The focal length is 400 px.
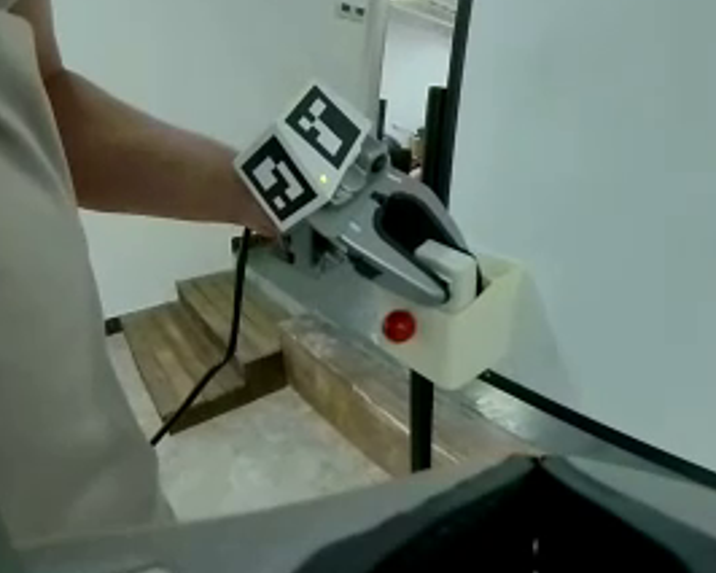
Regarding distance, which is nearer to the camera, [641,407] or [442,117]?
[641,407]

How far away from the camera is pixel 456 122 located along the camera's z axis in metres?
0.410

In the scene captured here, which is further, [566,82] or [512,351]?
[512,351]

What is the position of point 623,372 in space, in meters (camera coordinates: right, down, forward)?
(0.232, 0.085, 0.312)

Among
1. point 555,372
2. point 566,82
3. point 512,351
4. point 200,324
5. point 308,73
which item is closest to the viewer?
point 566,82

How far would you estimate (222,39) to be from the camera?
2.083 meters

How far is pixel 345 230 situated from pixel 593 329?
0.238 metres

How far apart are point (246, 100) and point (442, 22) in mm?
2433

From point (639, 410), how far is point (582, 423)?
2.68 inches

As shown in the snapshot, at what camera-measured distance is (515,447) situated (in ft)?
3.400

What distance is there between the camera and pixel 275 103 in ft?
7.811

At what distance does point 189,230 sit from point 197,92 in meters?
0.719

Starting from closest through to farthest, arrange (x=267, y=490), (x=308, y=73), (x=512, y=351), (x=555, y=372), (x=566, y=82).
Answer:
1. (x=566, y=82)
2. (x=555, y=372)
3. (x=512, y=351)
4. (x=267, y=490)
5. (x=308, y=73)

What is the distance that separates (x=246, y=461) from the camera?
4.833ft

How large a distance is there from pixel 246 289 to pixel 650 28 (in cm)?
221.9

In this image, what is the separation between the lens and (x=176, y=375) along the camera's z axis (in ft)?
5.843

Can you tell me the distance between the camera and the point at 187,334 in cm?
207.7

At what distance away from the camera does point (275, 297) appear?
212.6 centimetres

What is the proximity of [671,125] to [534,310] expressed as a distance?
0.222 metres

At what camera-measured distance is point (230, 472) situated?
56.35 inches

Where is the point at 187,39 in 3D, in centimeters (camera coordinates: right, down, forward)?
(-96.1, -120.6, 199.4)

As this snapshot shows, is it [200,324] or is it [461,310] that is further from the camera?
[200,324]

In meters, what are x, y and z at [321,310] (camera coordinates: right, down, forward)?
(-0.160, 0.106, 1.894)
